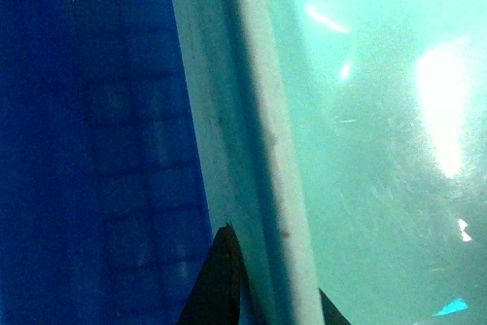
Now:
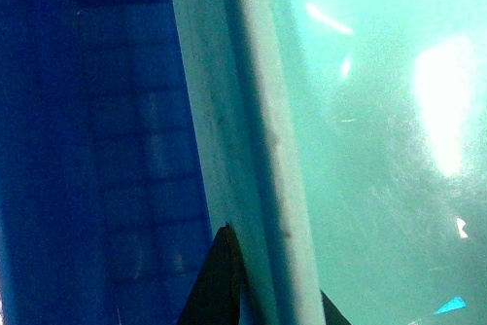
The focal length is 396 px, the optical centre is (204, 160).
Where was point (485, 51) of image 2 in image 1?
out of view
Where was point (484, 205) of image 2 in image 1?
[486, 205]
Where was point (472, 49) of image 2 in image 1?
[475, 46]
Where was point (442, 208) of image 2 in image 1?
[444, 208]
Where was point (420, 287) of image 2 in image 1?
[421, 287]
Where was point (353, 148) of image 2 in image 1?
[353, 147]
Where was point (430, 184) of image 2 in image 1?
[431, 183]
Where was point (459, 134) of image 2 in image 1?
[461, 133]
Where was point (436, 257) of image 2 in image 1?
[438, 257]
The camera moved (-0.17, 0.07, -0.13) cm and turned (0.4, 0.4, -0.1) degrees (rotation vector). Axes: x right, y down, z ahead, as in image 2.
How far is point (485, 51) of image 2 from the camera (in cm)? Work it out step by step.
Same point in image 1: out of view, so can't triangulate
Estimated depth: about 15.9 cm
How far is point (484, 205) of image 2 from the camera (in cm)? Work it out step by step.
Same point in image 1: (486, 205)
Lens distortion: small
With the camera's turn undone = (486, 205) rotated by (-0.4, -0.4, 0.1) degrees = (482, 208)
Disparity in y = 208 - 205 = 3 px, too small to triangulate
Estimated depth: about 15.4 cm
